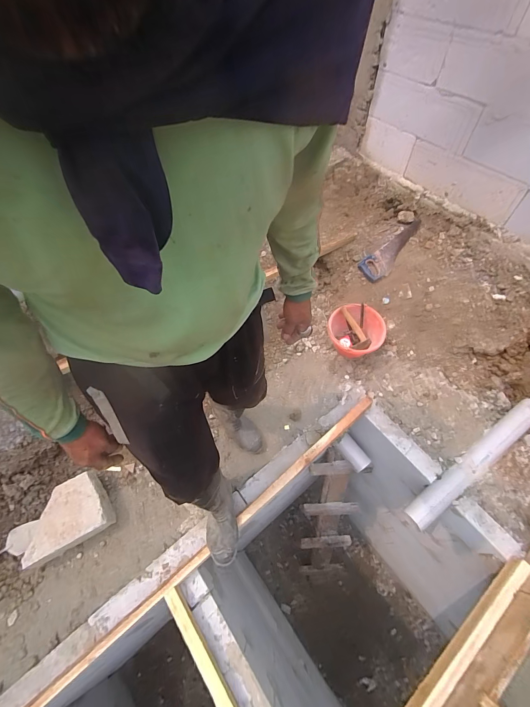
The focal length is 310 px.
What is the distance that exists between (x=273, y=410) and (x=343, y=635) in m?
1.78

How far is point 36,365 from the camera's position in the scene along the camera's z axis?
416 mm

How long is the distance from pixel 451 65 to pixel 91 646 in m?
2.29

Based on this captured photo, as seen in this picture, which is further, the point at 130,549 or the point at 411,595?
the point at 411,595

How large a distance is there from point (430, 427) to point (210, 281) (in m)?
1.22

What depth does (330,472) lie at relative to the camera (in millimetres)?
1468

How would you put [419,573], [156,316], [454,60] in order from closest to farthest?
1. [156,316]
2. [454,60]
3. [419,573]

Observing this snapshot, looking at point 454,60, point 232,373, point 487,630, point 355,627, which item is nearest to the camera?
point 232,373

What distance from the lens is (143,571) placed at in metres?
1.00

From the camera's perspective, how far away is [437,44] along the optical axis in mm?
1157

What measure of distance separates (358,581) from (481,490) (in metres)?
1.50

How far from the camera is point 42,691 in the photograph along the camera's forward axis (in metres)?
0.82

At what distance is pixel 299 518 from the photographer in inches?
91.77

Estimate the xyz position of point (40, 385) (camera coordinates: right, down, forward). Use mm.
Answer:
(-315, 45, 429)

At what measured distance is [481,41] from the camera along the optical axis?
1.04m

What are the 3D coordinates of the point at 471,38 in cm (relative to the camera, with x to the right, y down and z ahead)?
(71.9, -109.8, 106.5)

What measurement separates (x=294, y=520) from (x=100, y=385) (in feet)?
7.41

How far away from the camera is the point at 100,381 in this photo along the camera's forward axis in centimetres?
47.5

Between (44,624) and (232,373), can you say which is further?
(44,624)

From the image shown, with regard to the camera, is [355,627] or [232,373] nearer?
[232,373]

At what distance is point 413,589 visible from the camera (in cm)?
196.7

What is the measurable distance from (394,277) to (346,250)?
27.4cm

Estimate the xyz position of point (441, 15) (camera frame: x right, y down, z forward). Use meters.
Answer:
(0.640, -1.224, 1.107)
